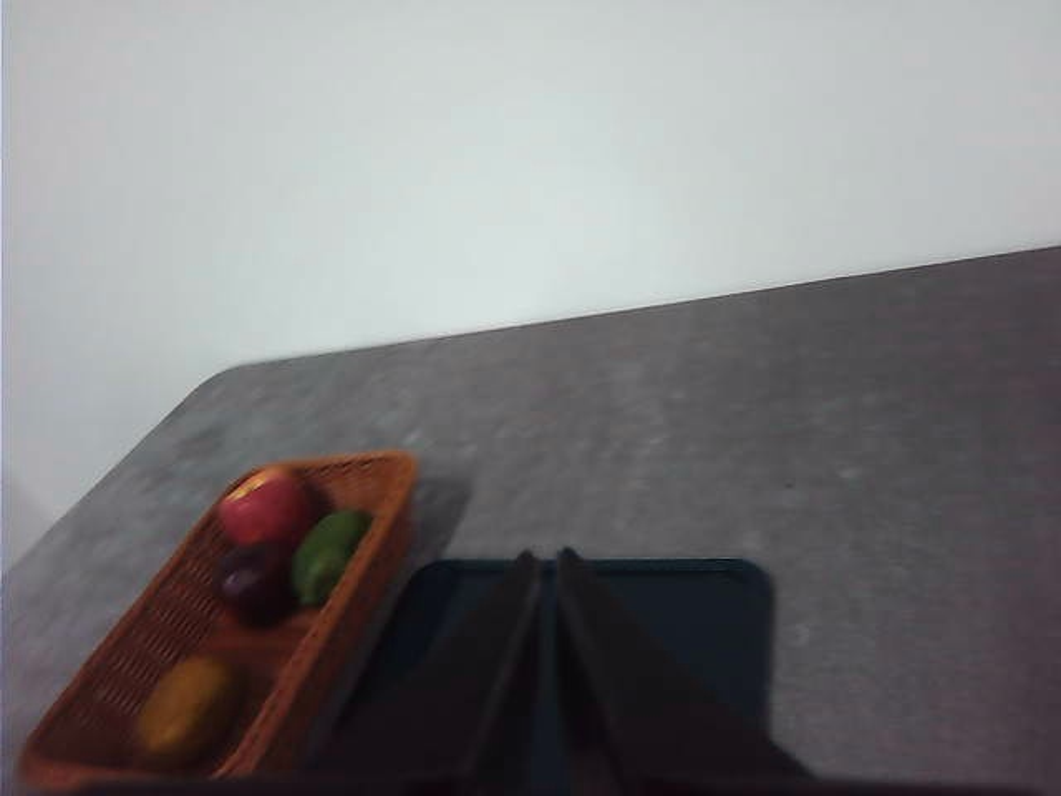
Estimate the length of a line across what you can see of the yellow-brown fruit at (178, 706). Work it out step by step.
True span ≈ 5.7 cm
Edge pixels: (152, 690), (224, 735)
Apparent span = √((224 - 152)² + (735 - 690)²) = 85 px
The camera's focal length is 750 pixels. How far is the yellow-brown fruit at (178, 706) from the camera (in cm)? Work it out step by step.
Distance from the camera = focal length × true span / apparent span = 750 × 5.7 / 85 = 50.3 cm
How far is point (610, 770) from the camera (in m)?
0.077
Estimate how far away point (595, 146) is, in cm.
73.1
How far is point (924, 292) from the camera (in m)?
0.667
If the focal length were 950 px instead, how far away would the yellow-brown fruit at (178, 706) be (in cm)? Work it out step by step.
Distance from the camera = focal length × true span / apparent span = 950 × 5.7 / 85 = 63.7 cm
